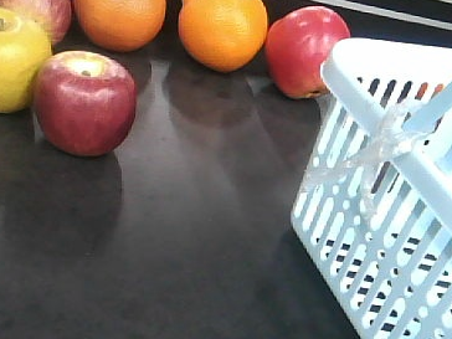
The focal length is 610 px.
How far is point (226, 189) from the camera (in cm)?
53.9
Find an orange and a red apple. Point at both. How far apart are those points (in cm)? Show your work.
Orange: pixel (121, 14), depth ≈ 61.0 cm
Red apple: pixel (85, 93), depth ≈ 46.5 cm
Offset in the image plane ≈ 11.5 cm
Depth offset = 61.0 - 46.5 = 14.5 cm
Total distance = √(offset in the image plane² + depth offset²) = √(11.5² + 14.5²) = 18.5 cm
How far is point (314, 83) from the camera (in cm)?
66.5
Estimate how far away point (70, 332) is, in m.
0.379
